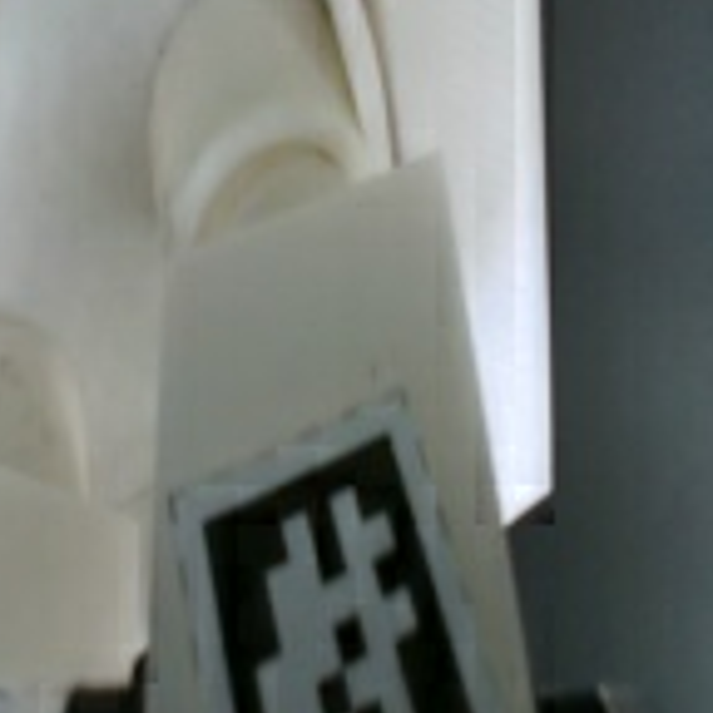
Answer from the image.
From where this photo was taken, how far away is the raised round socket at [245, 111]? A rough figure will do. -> About 0.11 metres
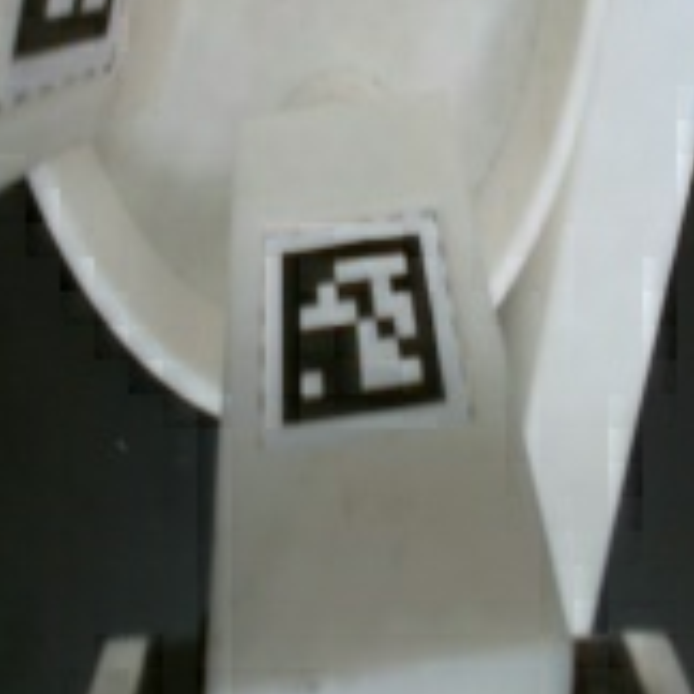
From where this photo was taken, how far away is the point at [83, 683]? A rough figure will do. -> About 0.18 metres
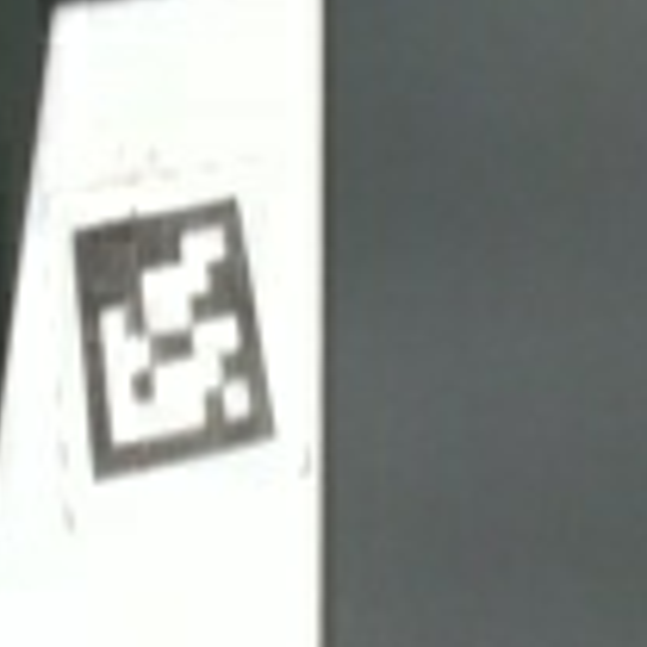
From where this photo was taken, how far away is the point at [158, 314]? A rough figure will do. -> About 0.11 metres
